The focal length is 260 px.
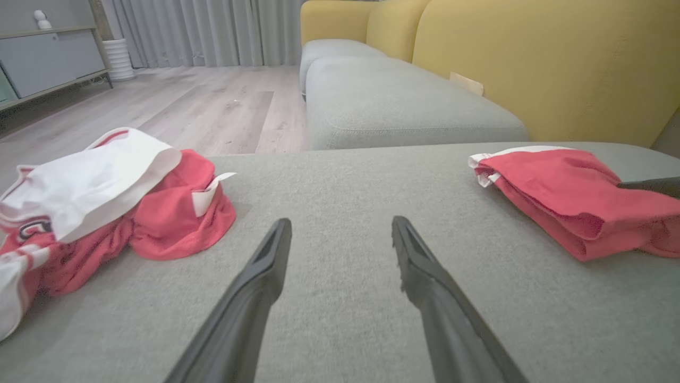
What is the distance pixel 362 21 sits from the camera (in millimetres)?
2408

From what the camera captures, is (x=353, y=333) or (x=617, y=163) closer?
(x=353, y=333)

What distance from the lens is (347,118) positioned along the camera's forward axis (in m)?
0.629

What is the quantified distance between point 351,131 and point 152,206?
45.9 cm

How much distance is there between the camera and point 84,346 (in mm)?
159

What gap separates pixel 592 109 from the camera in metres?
0.575

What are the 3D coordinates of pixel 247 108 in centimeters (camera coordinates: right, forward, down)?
(-64.5, 180.4, -65.7)

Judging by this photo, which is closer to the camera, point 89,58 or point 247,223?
point 247,223

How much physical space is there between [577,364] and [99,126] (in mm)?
2190

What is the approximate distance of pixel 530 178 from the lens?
24.4cm

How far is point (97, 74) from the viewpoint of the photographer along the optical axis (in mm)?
2098

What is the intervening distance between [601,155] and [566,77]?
1.051 ft

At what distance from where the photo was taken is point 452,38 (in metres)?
1.070

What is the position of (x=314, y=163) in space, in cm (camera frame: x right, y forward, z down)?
(-3.6, 36.5, -5.6)

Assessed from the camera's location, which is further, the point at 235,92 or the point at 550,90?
the point at 235,92

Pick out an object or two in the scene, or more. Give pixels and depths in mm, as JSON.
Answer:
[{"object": "folded garment", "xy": [574, 196], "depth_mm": 217}]

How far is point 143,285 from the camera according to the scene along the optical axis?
0.195 meters

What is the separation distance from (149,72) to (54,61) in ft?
4.686
